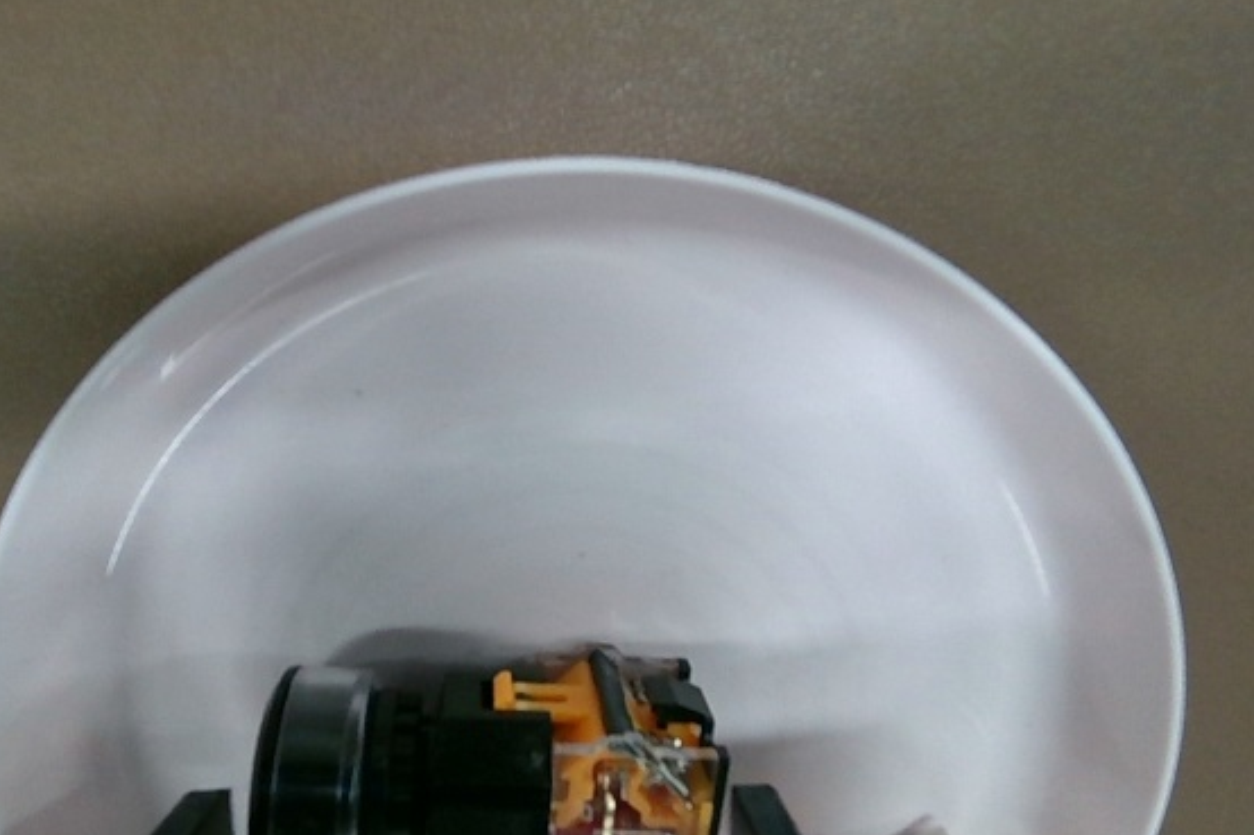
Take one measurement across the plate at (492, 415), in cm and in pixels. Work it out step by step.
Real size ≈ 16.5 cm
Opposite edges: (1, 520), (1166, 557)
Size in the image = √((1166 − 1)² + (557 − 520)²) = 1166 px
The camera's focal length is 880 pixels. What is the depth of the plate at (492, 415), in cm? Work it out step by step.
Distance from the camera = focal length × real size ÷ size in the image = 880 × 16.5 ÷ 1166 = 12.5 cm
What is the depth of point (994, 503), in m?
0.135
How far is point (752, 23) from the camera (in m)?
0.119
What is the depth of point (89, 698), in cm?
14.1
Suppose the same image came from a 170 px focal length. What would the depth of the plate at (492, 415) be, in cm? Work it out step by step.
Distance from the camera = focal length × real size ÷ size in the image = 170 × 16.5 ÷ 1166 = 2.4 cm
